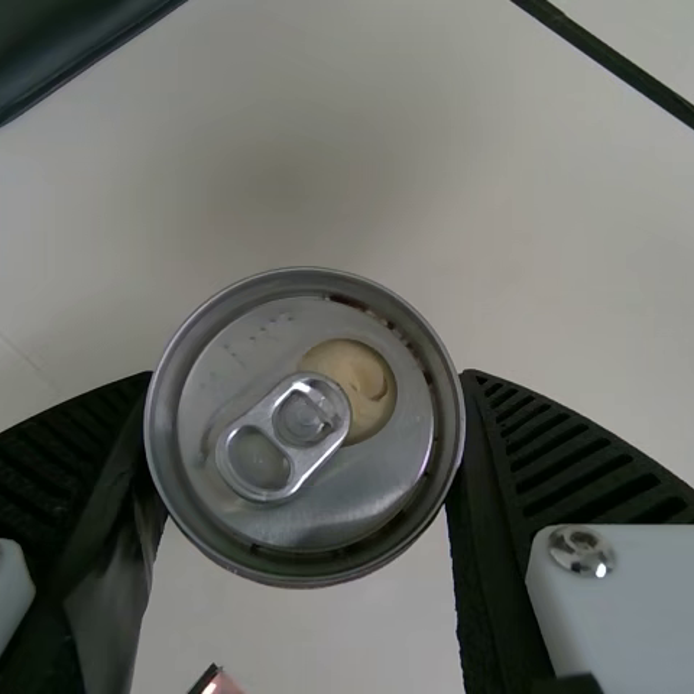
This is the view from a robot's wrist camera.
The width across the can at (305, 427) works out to 57 mm.
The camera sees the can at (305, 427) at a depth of 98 mm.
